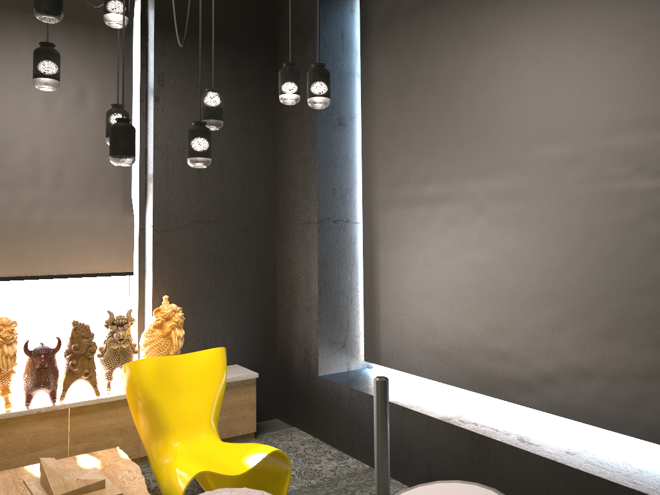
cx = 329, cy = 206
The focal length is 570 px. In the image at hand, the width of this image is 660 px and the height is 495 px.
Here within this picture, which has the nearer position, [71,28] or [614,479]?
[614,479]

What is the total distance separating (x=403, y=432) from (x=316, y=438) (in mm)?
1082

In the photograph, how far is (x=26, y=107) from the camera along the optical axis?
13.9 feet

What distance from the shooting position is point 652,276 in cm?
282

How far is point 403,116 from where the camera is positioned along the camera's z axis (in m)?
4.38

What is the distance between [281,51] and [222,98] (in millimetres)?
2059

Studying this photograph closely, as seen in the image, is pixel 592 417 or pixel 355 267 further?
pixel 355 267

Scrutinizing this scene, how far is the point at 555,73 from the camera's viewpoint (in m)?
3.29

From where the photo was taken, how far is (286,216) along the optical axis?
16.3 ft

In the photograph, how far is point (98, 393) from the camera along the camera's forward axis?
3.82 meters

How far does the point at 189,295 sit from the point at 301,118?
5.67ft

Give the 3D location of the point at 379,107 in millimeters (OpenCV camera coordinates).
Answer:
(405, -796, 4618)

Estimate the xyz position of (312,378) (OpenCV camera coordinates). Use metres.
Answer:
(-0.14, 1.38, 4.57)

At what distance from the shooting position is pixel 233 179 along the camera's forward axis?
194 inches

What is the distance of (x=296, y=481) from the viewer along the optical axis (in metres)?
3.71

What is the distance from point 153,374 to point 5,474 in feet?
3.02

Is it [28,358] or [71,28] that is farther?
[71,28]

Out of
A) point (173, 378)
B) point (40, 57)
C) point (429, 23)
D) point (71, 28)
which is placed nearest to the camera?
point (40, 57)

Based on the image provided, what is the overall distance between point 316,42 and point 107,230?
88.4 inches

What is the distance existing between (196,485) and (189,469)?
0.91 meters

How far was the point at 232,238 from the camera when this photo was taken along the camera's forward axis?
4.88m

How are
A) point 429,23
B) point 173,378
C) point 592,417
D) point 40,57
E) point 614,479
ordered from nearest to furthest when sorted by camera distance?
point 614,479
point 40,57
point 592,417
point 173,378
point 429,23

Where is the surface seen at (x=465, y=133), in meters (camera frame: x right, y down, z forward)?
(0.92, -0.49, 3.85)
